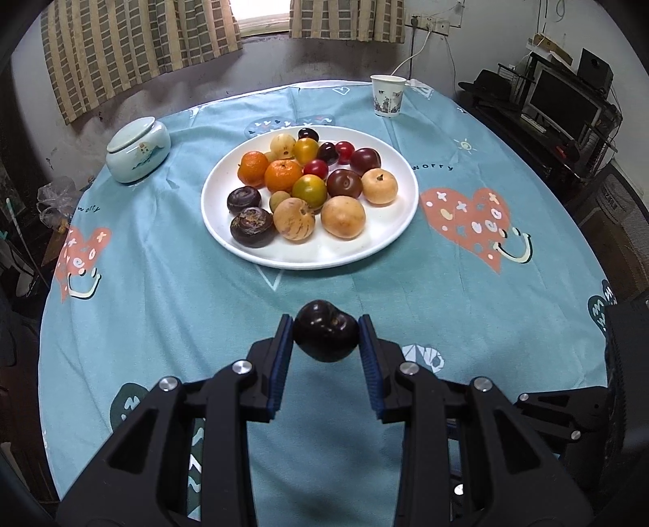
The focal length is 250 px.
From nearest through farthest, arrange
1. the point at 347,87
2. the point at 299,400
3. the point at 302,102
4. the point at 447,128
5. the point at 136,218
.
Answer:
1. the point at 299,400
2. the point at 136,218
3. the point at 447,128
4. the point at 302,102
5. the point at 347,87

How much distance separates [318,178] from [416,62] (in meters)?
1.120

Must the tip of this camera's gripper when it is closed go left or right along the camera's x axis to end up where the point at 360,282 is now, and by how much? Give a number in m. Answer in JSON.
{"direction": "right", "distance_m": 0.035}

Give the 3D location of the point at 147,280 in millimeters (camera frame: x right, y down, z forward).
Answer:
(-202, 26, 231)

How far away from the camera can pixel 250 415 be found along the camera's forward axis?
66 millimetres

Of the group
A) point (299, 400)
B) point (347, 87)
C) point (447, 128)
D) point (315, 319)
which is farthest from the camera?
point (347, 87)

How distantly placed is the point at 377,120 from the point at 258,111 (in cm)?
24.7

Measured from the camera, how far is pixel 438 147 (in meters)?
0.371

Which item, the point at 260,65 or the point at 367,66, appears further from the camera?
the point at 367,66

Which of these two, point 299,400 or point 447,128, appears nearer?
point 299,400

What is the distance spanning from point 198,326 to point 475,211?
0.357 metres

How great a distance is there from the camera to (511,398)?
6.33 inches

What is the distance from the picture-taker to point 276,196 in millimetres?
259

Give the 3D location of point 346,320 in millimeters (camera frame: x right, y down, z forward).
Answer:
(10, 30, 115)

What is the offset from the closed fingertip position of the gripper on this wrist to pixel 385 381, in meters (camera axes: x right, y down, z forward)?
(0.021, 0.007, -0.057)

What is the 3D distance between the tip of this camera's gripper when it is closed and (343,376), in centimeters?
8.7

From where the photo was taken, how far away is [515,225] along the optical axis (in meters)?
0.279

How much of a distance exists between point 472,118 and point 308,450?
661 millimetres

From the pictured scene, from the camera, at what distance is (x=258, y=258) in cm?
21.1

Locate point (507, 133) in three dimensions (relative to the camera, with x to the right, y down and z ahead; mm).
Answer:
(807, -546, 775)

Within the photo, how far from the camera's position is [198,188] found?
0.315m

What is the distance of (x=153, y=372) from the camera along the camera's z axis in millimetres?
177

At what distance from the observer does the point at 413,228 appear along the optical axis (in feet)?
0.893

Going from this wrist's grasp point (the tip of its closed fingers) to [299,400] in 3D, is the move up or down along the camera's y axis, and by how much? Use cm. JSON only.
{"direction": "down", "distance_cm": 8.1}

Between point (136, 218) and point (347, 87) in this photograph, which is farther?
point (347, 87)

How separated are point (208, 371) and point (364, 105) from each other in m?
0.541

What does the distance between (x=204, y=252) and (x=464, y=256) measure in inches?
11.52
